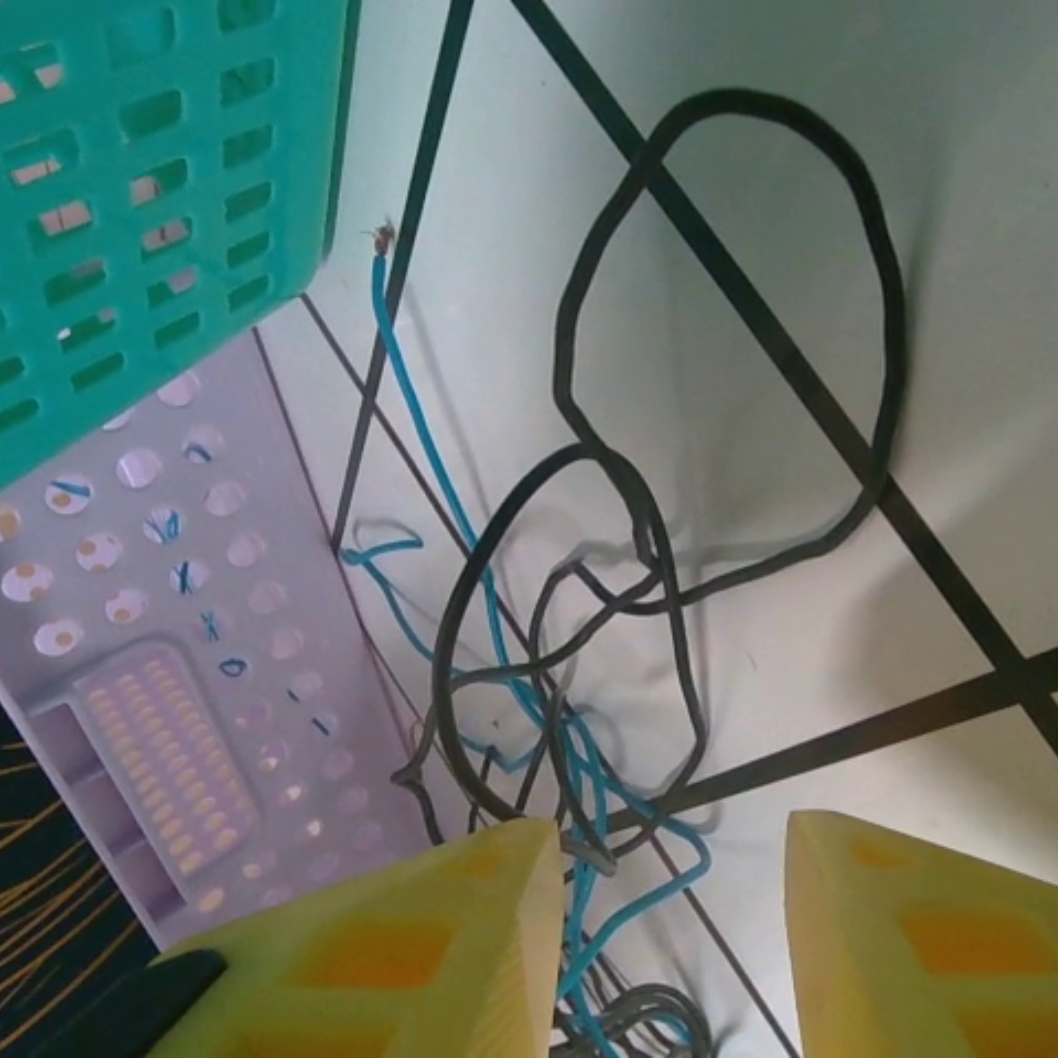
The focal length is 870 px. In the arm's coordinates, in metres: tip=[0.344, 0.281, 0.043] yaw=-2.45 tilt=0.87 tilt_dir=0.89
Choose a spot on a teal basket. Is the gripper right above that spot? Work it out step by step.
Teal basket: pixel (142, 148)
Where the gripper would land: (846, 725)
Gap right in the picture: about -0.084 m
Gap up in the picture: about 0.062 m
Picture right, in the arm's axes = (cos(yaw), sin(yaw)) = (cos(-2.45), sin(-2.45)) = (-0.770, -0.638)
Picture up, in the arm's axes = (-sin(yaw), cos(yaw)) = (0.638, -0.770)
Move = gap right * picture right + gap up * picture up = -0.084 * (-0.770, -0.638) + 0.062 * (0.638, -0.770) = (0.104, 0.006) m
Target = tip + move = (0.344, 0.281) + (0.104, 0.006) = (0.448, 0.287) m
Length of the move = sqrt(0.104^2 + 0.006^2) = 0.104 m
Lined up (within 0.02 m)? 0.104 >= 0.02, so no
